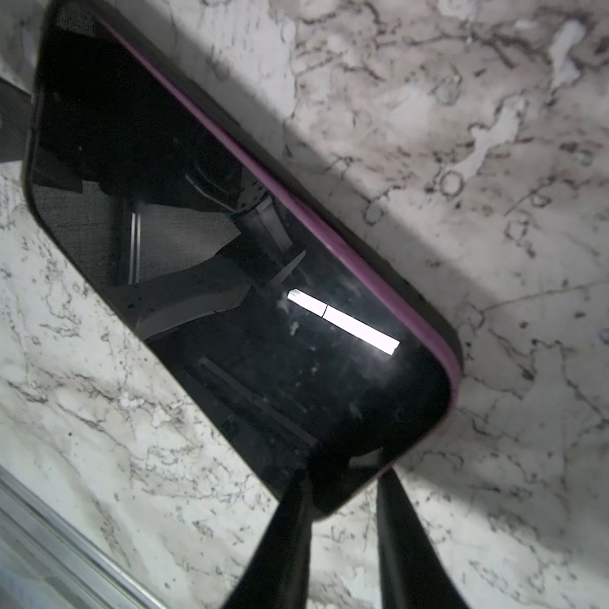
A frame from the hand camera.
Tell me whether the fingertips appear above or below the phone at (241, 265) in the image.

Below

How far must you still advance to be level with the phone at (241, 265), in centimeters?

Roughly 2.6 centimeters

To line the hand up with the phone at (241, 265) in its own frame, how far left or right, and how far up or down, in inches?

Left by 1.1 inches; up by 2.0 inches

